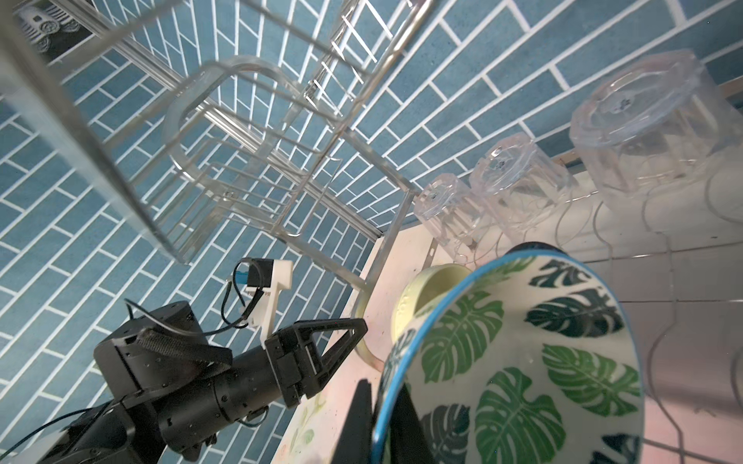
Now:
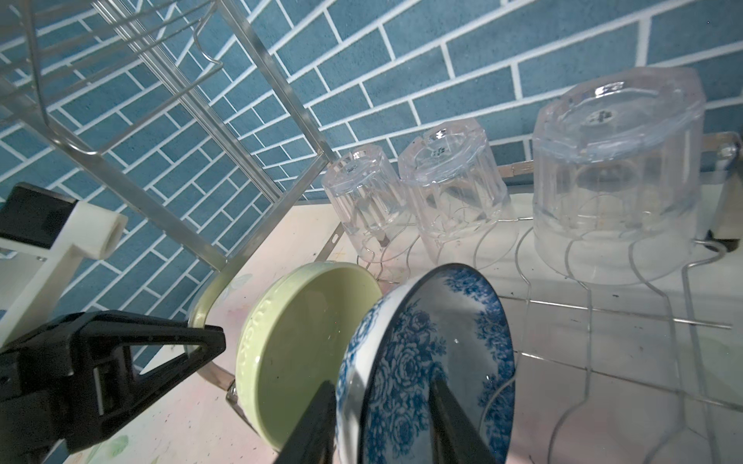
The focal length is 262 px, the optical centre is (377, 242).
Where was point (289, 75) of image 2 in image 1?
[368, 139]
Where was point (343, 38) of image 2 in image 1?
[403, 101]
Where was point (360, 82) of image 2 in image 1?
[423, 125]
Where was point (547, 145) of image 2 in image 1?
[582, 139]
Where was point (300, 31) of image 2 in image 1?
[371, 107]
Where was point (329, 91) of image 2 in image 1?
[399, 139]
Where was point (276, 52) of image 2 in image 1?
[356, 127]
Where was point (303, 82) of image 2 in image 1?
[379, 140]
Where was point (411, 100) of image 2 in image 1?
[468, 123]
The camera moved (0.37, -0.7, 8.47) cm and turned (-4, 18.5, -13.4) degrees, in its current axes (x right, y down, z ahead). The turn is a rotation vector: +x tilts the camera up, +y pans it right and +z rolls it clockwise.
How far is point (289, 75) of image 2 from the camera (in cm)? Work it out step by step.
In image 1: (368, 139)
Lens distortion: small, but non-square pixels can throw off triangulation
Depth ≈ 41.5 cm
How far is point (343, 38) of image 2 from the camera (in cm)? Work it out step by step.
In image 1: (403, 101)
Lens distortion: small, but non-square pixels can throw off triangulation
Depth ≈ 32.7 cm
